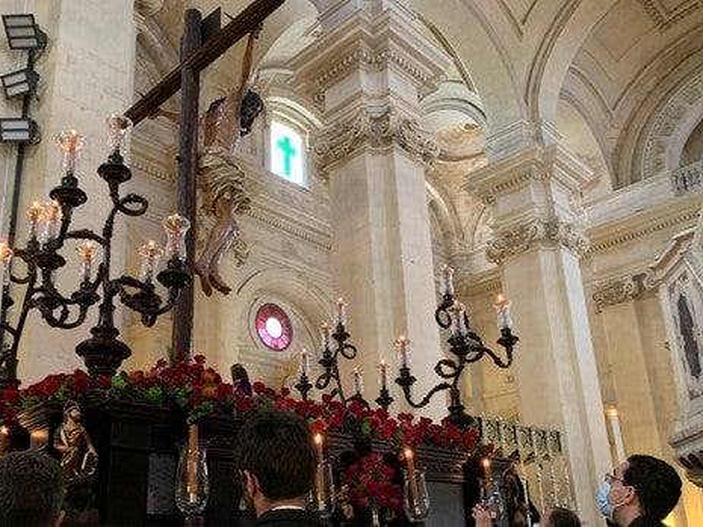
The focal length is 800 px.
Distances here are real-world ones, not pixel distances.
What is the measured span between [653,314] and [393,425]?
41.3 ft

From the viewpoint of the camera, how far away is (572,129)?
17.0 m

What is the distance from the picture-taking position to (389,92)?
9.72m

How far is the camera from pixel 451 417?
5.55 m

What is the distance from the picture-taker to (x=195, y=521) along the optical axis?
2.98 metres

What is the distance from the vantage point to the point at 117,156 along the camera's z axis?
3814mm

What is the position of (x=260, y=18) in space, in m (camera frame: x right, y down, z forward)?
(-0.56, -1.52, 4.94)

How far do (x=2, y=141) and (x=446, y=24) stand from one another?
374 inches

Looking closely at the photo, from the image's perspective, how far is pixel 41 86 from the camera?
19.0 ft

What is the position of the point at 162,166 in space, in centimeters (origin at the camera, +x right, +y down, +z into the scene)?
(-340, -174, 1424)

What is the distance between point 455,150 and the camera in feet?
73.8

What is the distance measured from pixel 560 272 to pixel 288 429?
447 inches

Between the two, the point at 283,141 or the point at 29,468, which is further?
the point at 283,141

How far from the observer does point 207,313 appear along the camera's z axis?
13069mm

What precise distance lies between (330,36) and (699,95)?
34.5 feet

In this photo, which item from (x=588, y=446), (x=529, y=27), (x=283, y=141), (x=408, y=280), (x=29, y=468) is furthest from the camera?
(x=283, y=141)

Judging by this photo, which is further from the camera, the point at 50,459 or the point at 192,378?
the point at 192,378

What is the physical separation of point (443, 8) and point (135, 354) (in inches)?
297

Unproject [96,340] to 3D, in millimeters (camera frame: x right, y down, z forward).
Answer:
(-1141, 344, 3528)

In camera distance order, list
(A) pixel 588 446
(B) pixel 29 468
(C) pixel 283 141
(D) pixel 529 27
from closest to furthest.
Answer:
(B) pixel 29 468, (A) pixel 588 446, (D) pixel 529 27, (C) pixel 283 141

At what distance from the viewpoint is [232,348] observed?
523 inches

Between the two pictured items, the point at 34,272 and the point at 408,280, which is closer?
the point at 34,272

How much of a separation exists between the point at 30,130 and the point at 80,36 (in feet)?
2.96
